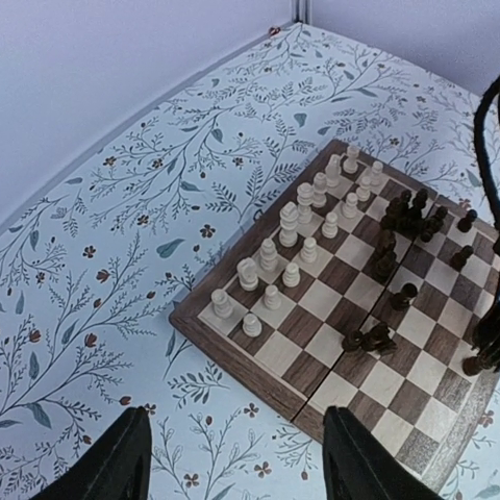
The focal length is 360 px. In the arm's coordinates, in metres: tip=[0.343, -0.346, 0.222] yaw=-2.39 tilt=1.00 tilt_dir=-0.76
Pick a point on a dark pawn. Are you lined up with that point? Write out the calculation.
Dark pawn: at (401, 299)
Going straight down, the gripper lands at: (260, 435)
Gap right in the picture ~ 0.126 m
Gap up in the picture ~ 0.103 m
Picture right, in the arm's axes = (cos(yaw), sin(yaw)) = (cos(-2.39), sin(-2.39)) = (-0.731, -0.683)
Picture up, in the arm's axes = (-sin(yaw), cos(yaw)) = (0.683, -0.731)
Move = gap right * picture right + gap up * picture up = 0.126 * (-0.731, -0.683) + 0.103 * (0.683, -0.731) = (-0.022, -0.161) m
Goal = tip + move = (0.343, -0.346) + (-0.022, -0.161) = (0.321, -0.507) m
Length of the move = sqrt((-0.022)**2 + (-0.161)**2) = 0.162 m
Lined up (within 0.02 m)? 0.162 >= 0.02, so no
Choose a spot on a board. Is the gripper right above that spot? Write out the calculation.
Board: at (413, 396)
Going straight down, the gripper lands at: (260, 435)
Gap right in the picture ~ 0.129 m
Gap up in the picture ~ 0.021 m
Picture right, in the arm's axes = (cos(yaw), sin(yaw)) = (cos(-2.39), sin(-2.39)) = (-0.731, -0.683)
Picture up, in the arm's axes = (-sin(yaw), cos(yaw)) = (0.683, -0.731)
Move = gap right * picture right + gap up * picture up = 0.129 * (-0.731, -0.683) + 0.021 * (0.683, -0.731) = (-0.080, -0.103) m
Goal = tip + move = (0.343, -0.346) + (-0.080, -0.103) = (0.263, -0.449) m
Length of the move = sqrt((-0.080)**2 + (-0.103)**2) = 0.130 m
Lined up (within 0.02 m)? 0.130 >= 0.02, so no
